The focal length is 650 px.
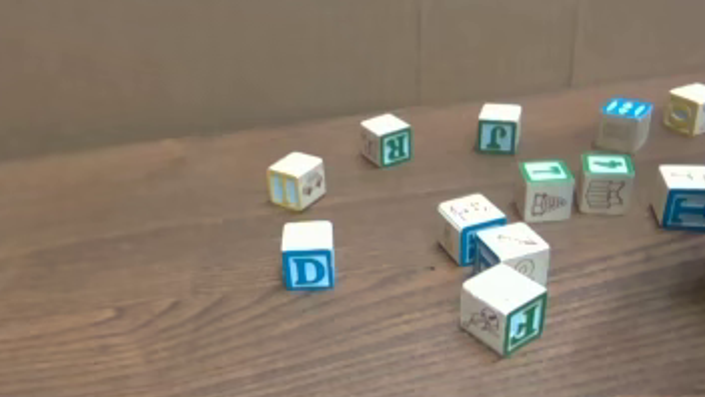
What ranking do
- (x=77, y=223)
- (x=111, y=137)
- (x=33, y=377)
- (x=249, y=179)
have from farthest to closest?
(x=111, y=137)
(x=249, y=179)
(x=77, y=223)
(x=33, y=377)

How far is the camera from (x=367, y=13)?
59.5cm

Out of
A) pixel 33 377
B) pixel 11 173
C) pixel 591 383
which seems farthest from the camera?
pixel 11 173

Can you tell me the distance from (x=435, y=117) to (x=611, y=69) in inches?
7.45

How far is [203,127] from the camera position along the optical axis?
63.0 cm

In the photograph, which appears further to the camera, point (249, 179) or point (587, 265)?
point (249, 179)

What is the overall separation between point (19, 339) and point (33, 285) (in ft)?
0.185

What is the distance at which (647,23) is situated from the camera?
637 mm

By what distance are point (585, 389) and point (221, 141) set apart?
388mm

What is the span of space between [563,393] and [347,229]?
7.23 inches

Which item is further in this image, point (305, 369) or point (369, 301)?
point (369, 301)

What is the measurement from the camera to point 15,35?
0.565m

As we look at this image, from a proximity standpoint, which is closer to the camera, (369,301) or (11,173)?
(369,301)

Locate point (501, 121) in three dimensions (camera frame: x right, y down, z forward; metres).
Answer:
(0.114, -0.060, 0.522)

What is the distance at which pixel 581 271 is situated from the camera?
39.2 centimetres

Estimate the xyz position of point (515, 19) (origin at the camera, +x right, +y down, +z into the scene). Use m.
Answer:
(0.147, -0.164, 0.616)

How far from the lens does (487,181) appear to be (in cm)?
49.4

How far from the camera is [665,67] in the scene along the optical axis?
0.663 meters

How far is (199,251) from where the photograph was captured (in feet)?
1.421

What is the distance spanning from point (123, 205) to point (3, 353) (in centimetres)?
16.7

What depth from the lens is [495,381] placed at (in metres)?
0.320

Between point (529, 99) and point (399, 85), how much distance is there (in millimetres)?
120

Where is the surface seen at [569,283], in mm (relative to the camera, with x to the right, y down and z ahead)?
(122, 49, 383)
